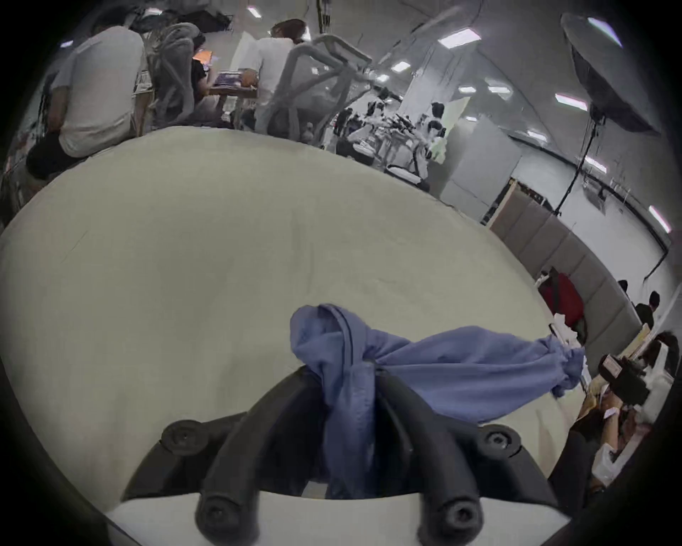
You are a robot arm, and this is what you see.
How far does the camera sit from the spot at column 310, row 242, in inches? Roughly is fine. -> Roughly 10 inches.
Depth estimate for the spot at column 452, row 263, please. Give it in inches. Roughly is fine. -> Roughly 15 inches.
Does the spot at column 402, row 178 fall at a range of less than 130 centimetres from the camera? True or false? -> False.
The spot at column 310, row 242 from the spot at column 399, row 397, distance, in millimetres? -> Roughly 210 millimetres.
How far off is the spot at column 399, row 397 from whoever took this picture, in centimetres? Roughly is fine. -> Roughly 7 centimetres.
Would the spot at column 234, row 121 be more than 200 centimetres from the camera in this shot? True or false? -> False.
